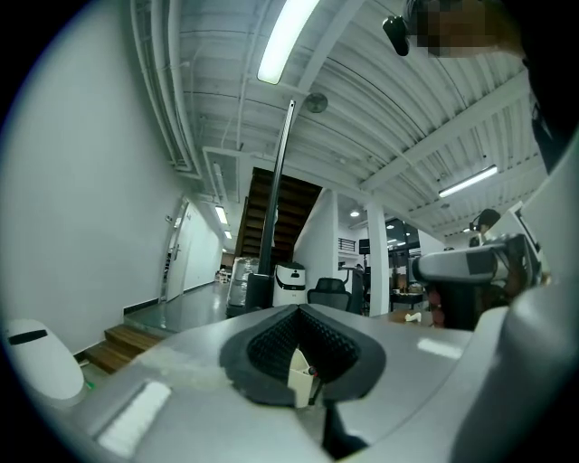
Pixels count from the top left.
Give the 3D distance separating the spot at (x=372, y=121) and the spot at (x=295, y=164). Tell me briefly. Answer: From the spot at (x=372, y=121) to the spot at (x=295, y=164) it is 115.0 centimeters.
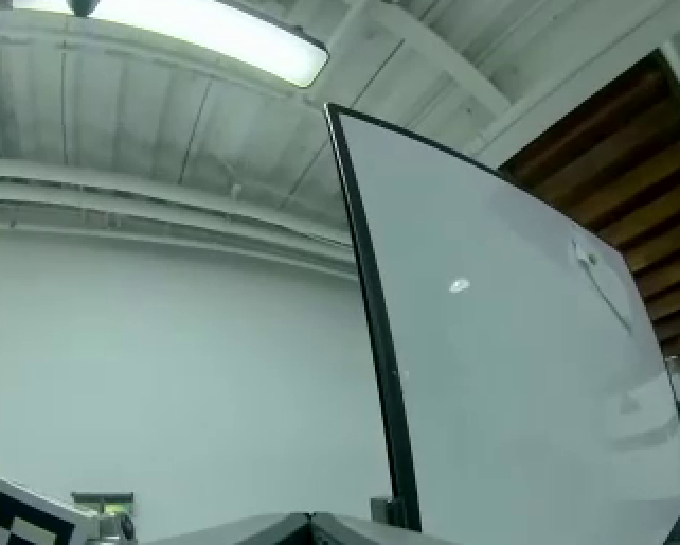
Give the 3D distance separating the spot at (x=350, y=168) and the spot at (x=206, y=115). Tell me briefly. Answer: From the spot at (x=350, y=168) to the spot at (x=206, y=115) it is 158.2 centimeters.
